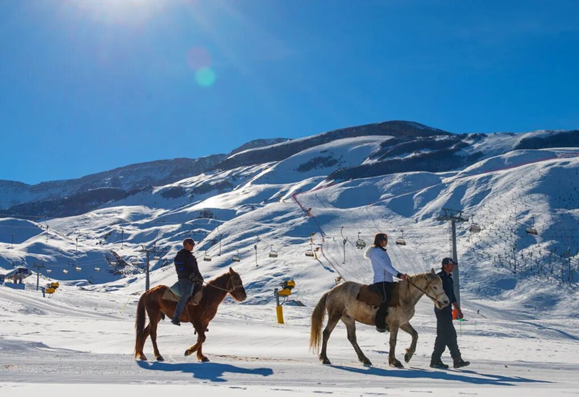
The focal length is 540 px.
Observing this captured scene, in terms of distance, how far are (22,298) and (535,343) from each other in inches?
1390

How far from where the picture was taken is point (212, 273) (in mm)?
76000

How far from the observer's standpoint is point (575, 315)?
52.3m

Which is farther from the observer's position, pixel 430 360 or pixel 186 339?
pixel 186 339

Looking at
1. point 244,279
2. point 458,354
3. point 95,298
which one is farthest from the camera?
point 244,279

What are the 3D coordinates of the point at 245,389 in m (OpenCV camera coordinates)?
(-0.62, 2.68, 7.64)

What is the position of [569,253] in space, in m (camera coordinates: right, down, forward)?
(34.39, 6.73, 66.75)

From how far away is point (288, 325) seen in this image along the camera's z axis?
26672mm

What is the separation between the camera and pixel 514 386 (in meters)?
8.20

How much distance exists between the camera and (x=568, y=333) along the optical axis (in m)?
39.6

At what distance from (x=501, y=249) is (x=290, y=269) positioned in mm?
27515

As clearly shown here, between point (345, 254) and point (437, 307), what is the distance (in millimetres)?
60821

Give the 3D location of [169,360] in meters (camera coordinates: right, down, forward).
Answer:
(-2.67, 3.60, 12.08)

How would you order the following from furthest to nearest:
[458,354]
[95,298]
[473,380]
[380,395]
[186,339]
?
[95,298]
[186,339]
[458,354]
[473,380]
[380,395]

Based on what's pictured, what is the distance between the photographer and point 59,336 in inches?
691

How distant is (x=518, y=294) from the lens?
194 feet

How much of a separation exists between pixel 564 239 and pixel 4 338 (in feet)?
228

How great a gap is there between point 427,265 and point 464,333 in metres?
36.7

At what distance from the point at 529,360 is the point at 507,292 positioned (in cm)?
5111

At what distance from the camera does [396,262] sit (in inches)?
2606

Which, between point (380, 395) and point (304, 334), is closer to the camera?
point (380, 395)

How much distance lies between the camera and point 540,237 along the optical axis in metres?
72.4
